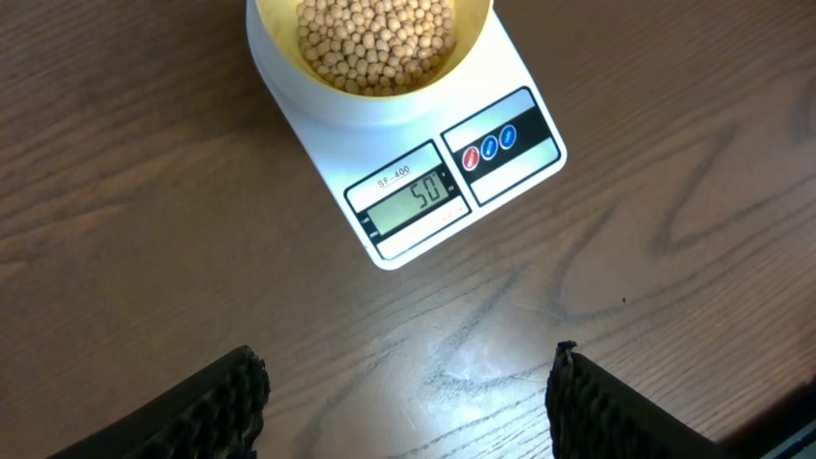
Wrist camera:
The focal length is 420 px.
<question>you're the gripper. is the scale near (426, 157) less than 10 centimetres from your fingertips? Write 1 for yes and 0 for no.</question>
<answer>0</answer>
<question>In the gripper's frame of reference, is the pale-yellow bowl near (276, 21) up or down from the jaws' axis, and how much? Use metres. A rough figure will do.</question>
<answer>up: 0.08 metres</answer>
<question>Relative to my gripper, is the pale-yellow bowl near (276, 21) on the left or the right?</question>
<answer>left</answer>
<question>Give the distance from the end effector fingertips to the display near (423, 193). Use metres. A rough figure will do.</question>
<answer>0.19 metres</answer>
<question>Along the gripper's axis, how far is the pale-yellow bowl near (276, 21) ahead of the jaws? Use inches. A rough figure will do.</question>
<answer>6 inches</answer>
